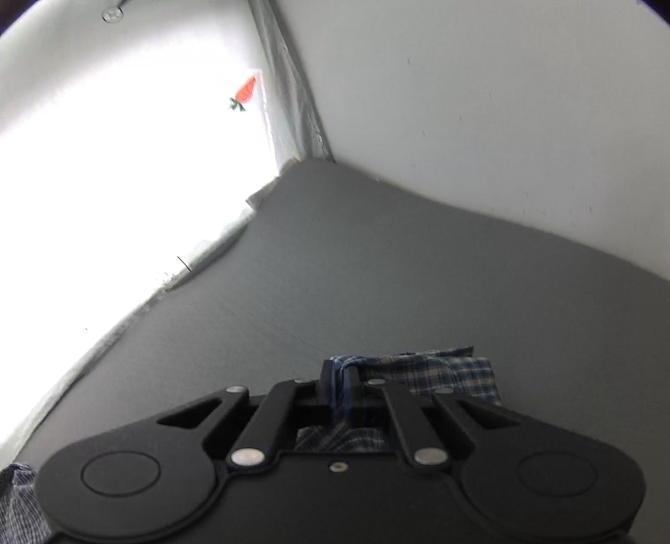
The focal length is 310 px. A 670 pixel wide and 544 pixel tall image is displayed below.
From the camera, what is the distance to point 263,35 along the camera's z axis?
387mm

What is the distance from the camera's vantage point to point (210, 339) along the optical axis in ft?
1.051

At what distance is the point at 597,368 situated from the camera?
16.9 cm

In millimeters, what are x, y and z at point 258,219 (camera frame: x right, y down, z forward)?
(-142, -123, 504)

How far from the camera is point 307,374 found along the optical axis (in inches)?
9.86

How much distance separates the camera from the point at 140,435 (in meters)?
0.055

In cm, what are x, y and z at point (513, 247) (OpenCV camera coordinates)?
(17.8, -4.7, 29.0)

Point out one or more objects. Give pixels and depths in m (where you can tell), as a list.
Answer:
- table (377, 268): 0.327 m
- shirt (444, 373)

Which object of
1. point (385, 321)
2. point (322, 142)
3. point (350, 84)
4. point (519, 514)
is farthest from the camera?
point (322, 142)

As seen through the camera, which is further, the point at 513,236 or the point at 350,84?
the point at 350,84

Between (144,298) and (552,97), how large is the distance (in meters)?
0.603

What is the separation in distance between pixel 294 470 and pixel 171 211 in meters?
0.461

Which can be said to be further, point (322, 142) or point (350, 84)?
point (322, 142)

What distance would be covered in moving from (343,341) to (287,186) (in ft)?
1.120

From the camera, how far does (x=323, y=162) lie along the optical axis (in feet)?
1.654

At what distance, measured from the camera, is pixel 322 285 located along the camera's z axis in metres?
0.333

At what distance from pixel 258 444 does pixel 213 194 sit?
0.481 m

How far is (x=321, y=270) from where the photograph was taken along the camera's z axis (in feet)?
1.158
